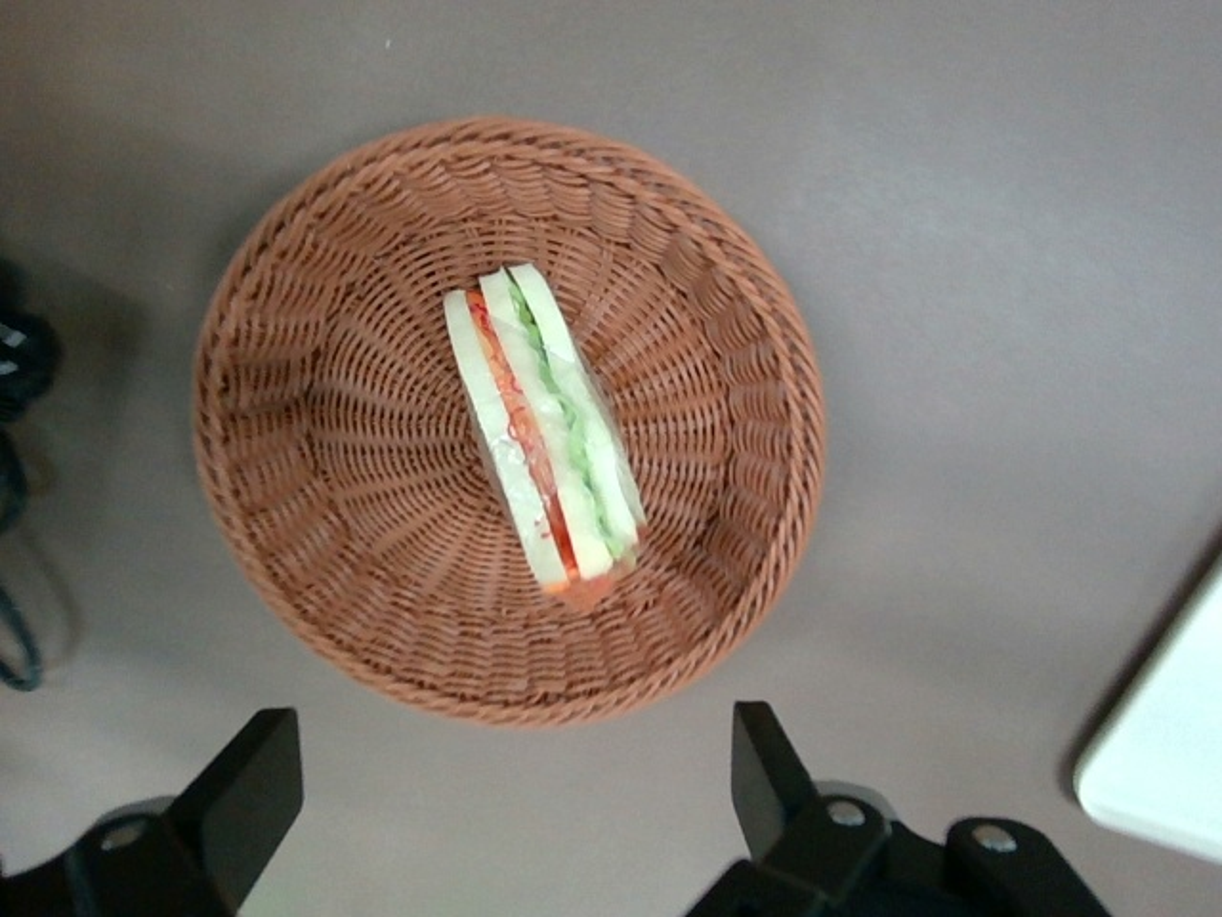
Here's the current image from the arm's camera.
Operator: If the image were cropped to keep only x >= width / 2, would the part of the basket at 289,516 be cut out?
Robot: yes
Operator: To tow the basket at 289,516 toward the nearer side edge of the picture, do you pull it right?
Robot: no
